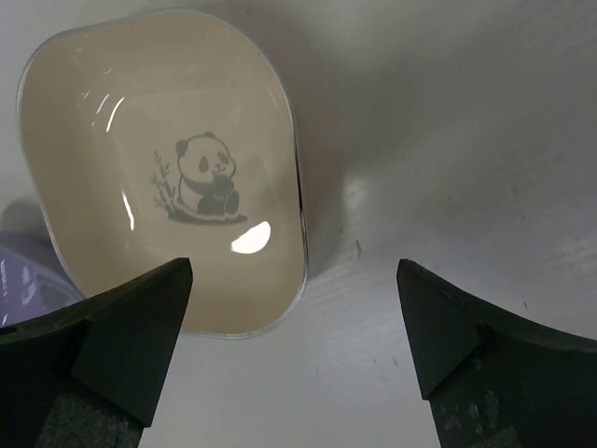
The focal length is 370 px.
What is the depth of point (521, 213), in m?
0.154
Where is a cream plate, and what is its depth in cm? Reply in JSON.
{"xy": [156, 119], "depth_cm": 19.2}
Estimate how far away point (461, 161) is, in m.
0.156
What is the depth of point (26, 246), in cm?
24.4
